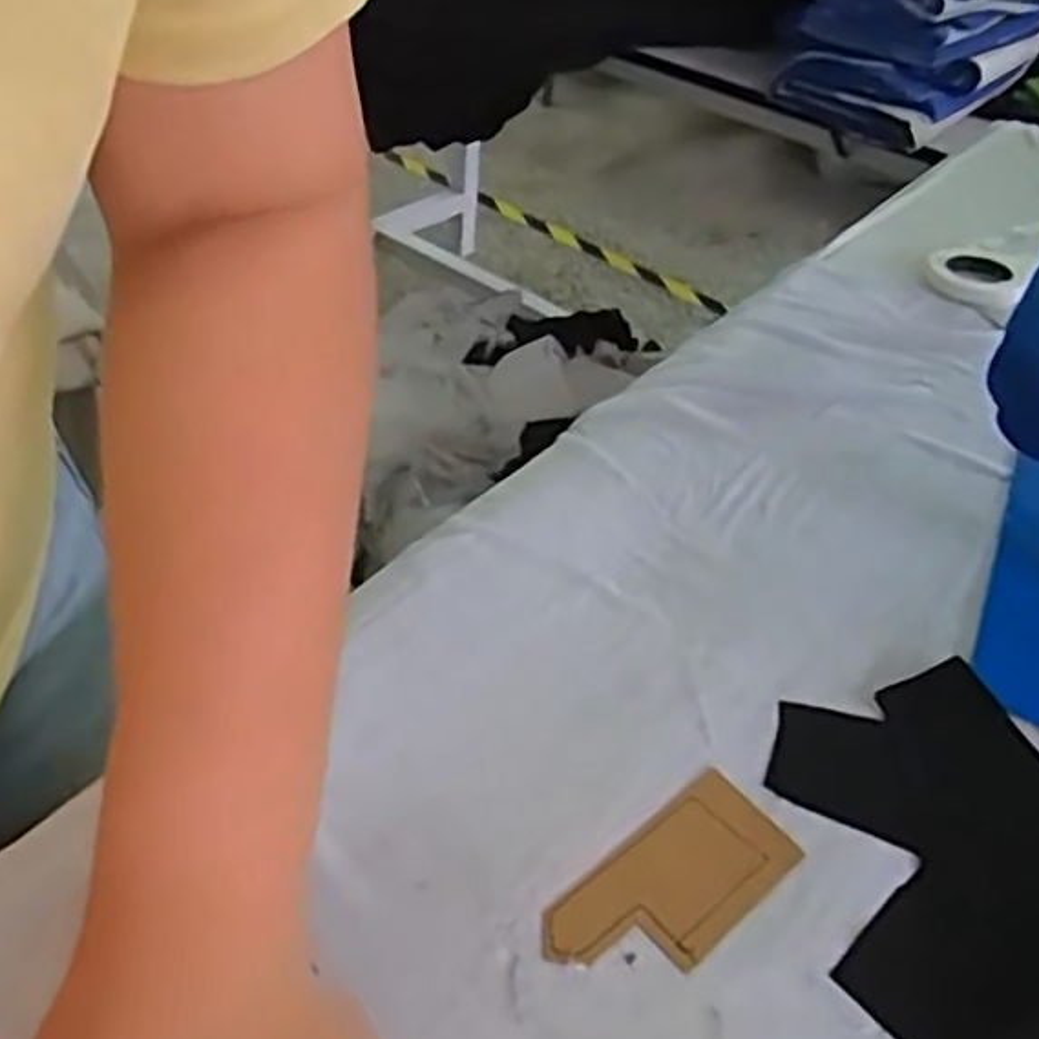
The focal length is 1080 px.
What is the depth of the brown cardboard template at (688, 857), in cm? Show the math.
Edges: (549, 960), (738, 790)
Physical size ~ 8.0 cm
Apparent size = sqrt((738 - 549)**2 + (960 - 790)**2) = 254 px
Distance from the camera = focal length * physical size / apparent size = 1080 * 8.0 / 254 = 34.0 cm
